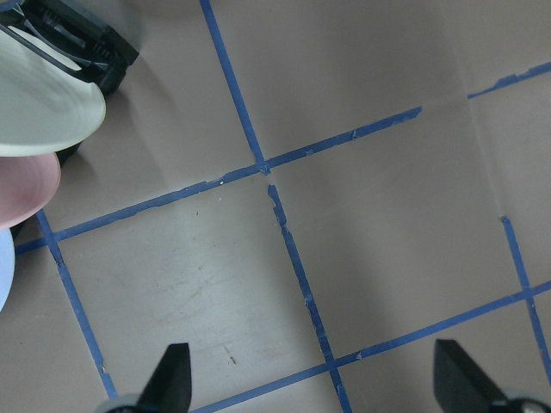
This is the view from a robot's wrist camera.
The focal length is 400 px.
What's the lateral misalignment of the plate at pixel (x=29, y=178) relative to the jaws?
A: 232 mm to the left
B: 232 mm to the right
A: 232 mm to the left
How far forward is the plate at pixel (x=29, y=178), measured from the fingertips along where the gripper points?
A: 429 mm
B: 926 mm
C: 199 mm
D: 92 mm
C: 199 mm
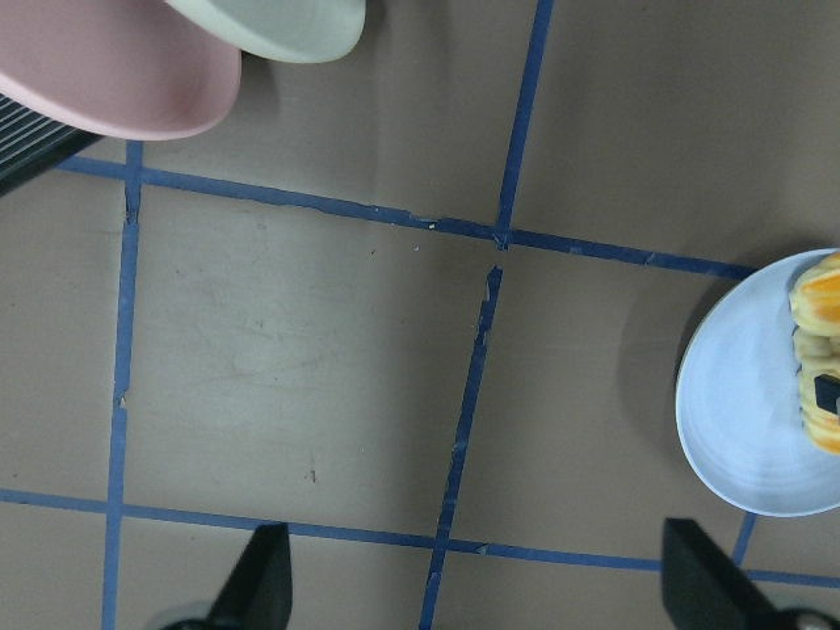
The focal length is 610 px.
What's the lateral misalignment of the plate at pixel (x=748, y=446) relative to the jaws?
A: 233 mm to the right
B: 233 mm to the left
A: 233 mm to the right
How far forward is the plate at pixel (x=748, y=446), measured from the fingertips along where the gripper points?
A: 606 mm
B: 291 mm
B: 291 mm
